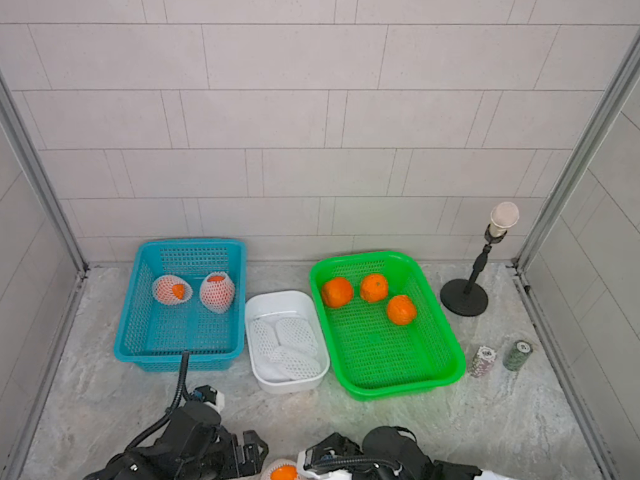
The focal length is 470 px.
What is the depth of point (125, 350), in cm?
95.3
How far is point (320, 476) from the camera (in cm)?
66.7
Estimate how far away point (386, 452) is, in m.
0.61
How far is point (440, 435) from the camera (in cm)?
92.6
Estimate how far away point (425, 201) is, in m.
1.13
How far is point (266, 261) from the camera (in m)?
1.24
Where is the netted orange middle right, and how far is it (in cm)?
(374, 287), 109.6 cm
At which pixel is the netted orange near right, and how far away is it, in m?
(337, 292), 1.081 m
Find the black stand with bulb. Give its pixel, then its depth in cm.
(467, 297), 113.4 cm
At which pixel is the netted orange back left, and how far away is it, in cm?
(172, 285), 107.6 cm
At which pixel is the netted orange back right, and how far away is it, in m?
(217, 290), 1.065 m
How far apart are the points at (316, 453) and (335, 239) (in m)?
0.67
